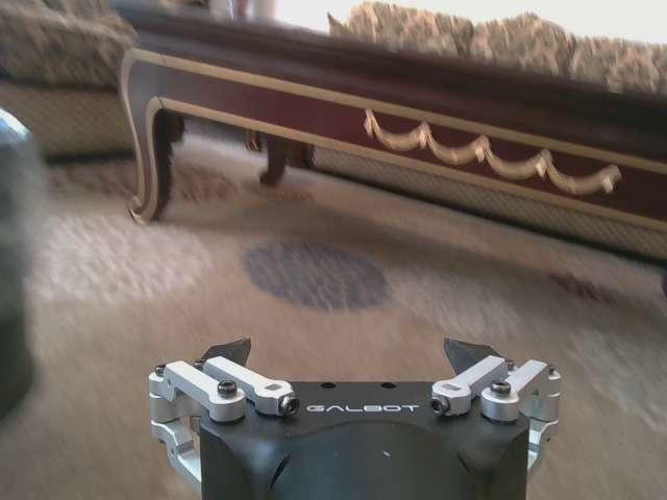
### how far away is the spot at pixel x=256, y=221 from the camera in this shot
49.3 in.

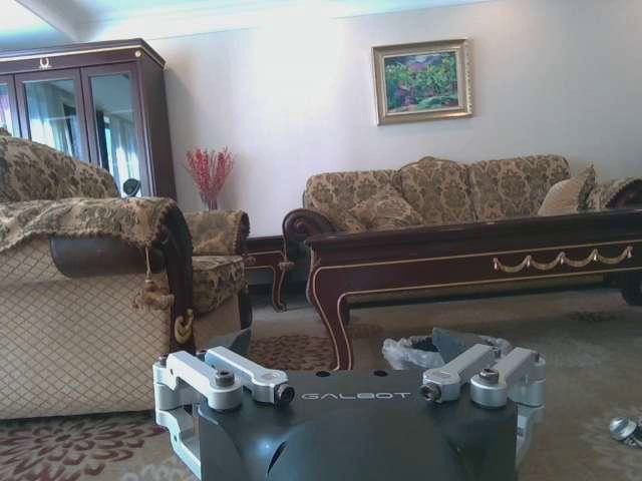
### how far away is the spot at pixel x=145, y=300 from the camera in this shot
38.9 in.

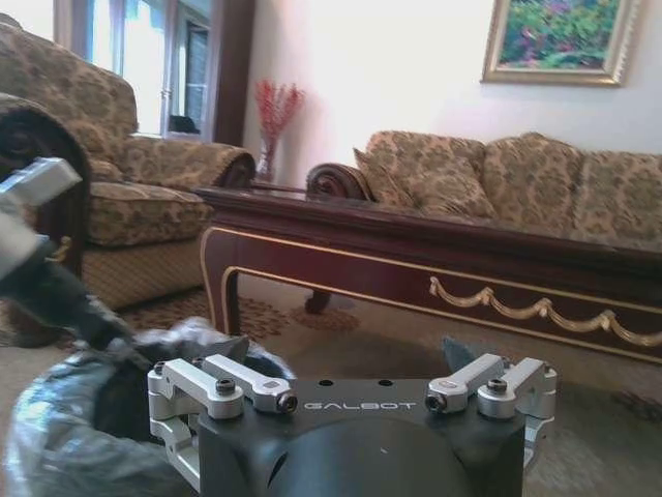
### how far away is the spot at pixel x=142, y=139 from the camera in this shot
76.3 in.

